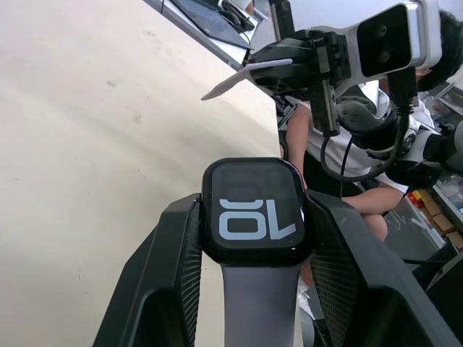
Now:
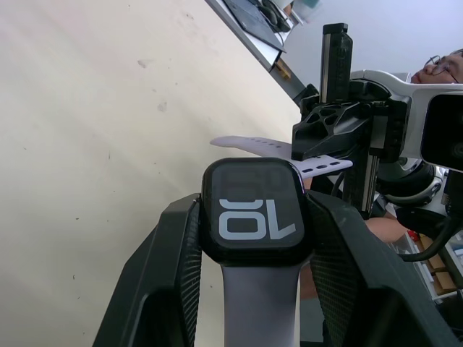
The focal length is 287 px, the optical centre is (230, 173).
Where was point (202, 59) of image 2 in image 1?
[170, 70]
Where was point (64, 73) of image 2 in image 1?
[40, 105]
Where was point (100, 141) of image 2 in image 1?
[83, 159]
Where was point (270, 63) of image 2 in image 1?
[239, 63]
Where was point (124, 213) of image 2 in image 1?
[116, 218]
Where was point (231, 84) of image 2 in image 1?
[202, 88]
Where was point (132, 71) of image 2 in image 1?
[103, 93]
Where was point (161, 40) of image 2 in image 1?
[127, 60]
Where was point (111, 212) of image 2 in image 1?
[103, 218]
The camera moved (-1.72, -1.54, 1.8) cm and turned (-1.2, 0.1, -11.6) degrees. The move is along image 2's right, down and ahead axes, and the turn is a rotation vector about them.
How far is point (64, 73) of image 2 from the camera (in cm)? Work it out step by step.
Match in image 1: (40, 105)
Lens distortion: small
Corrected for the turn = (40, 105) rotated by (1.2, -0.1, 11.6) degrees = (56, 61)
Disparity in y = 61 - 73 = -12 px
Pixels from centre = 61 - 173 = -112 px
Depth = (focal length · move down - pixels from centre · move ahead) / disparity = (287 · (-1.54) - (-112) · 1.8) / (-12) = (-441.98 - (-201.6)) / (-12) = -240.38 / (-12) = 20.0 cm
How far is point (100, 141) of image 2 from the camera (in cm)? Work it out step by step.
Match in image 1: (83, 159)
Lens distortion: small
Corrected for the turn = (83, 159) rotated by (1.2, -0.1, 11.6) degrees = (88, 124)
Disparity in y = 124 - 141 = -17 px
Pixels from centre = 124 - 173 = -49 px
Depth = (focal length · move down - pixels from centre · move ahead) / disparity = (287 · (-1.54) - (-49) · 1.8) / (-17) = (-441.98 - (-88.2)) / (-17) = -353.78 / (-17) = 20.8 cm
